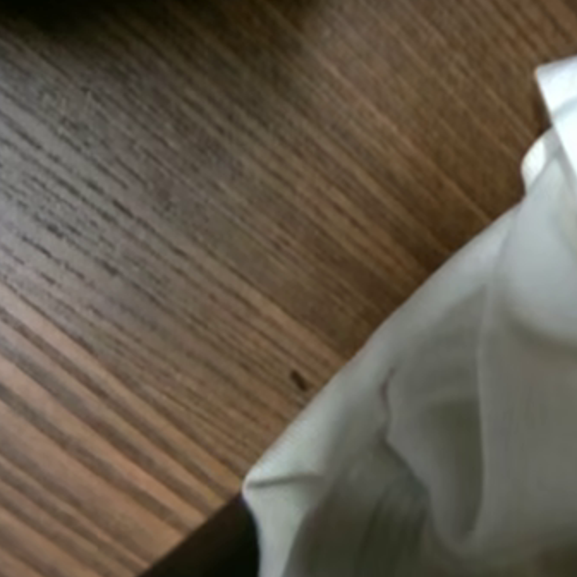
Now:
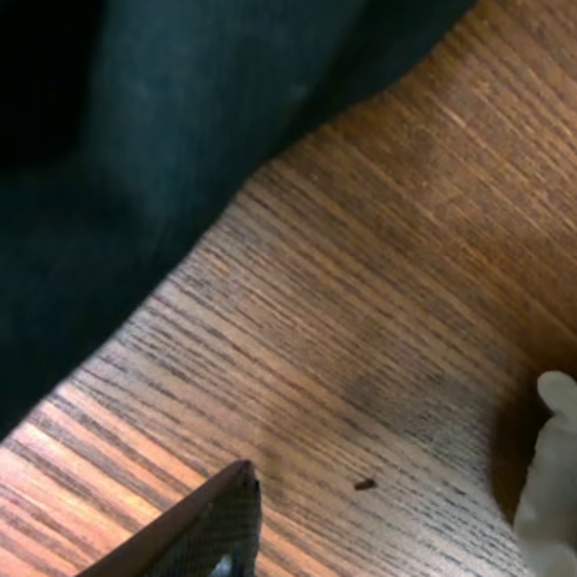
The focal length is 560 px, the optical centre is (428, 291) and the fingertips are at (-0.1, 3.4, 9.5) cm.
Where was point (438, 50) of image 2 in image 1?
out of view
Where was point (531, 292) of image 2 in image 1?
[445, 170]
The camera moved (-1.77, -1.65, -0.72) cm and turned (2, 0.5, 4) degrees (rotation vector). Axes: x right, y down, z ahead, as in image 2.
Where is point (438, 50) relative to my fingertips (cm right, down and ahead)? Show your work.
Same point in image 1: out of view, so can't triangulate
Depth ≈ 8.8 cm
Right of the camera = (x − centre x) × depth / focal length = (438 − 428) × 8.8 / 560 = 0.2 cm
Down from the camera = (y − centre y) × depth / focal length = (50 − 291) × 8.8 / 560 = -3.8 cm
From the fingertips = (right, down, depth) − fingertips = (0.2, -3.8, 8.8) − (-0.1, 3.4, 9.5) = (0.3, -7.2, -0.7) cm
Would the fingertips close on that exact spot? no
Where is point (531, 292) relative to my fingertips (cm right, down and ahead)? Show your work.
Same point in image 1: (445, 170)
Lens distortion: small
With the camera's turn undone = (445, 170) rotated by (-2, -0.5, -4) degrees = (432, 190)
Shift in y = 190 − 292 = -102 px
Pixels from centre = 190 − 291 = -101 px
Depth = (focal length × move down − pixels from centre × move ahead) / shift = (560 × (-1.65) − (-101) × (-0.72)) / (-102) = (-924 − 72.72) / (-102) = -996.72 / (-102) = 9.8 cm
Right of the camera = (x − centre x) × depth / focal length = (531 − 428) × 9.8 / 560 = 1.8 cm
Down from the camera = (y − centre y) × depth / focal length = (292 − 291) × 9.8 / 560 = 0.0 cm
From the fingertips = (right, down, depth) − fingertips = (1.8, 0.0, 9.8) − (-0.1, 3.4, 9.5) = (1.9, -3.4, 0.3) cm
Would the fingertips close on that exact spot? no
